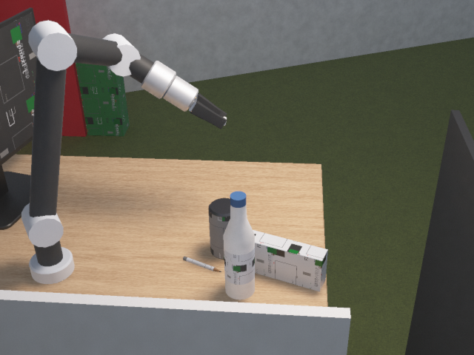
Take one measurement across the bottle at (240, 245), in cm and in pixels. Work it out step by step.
True span ≈ 5.8 cm
Endpoints: (224, 245), (254, 245)
Span in the image = 254 − 224 = 30 px
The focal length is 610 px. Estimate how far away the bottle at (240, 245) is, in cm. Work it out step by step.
Depth = focal length × true span / span in the image = 610 × 5.8 / 30 = 117.9 cm
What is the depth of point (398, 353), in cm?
222.5
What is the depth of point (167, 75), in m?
1.268
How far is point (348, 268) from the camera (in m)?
2.623
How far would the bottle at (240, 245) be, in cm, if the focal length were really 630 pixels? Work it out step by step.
Depth = focal length × true span / span in the image = 630 × 5.8 / 30 = 121.8 cm
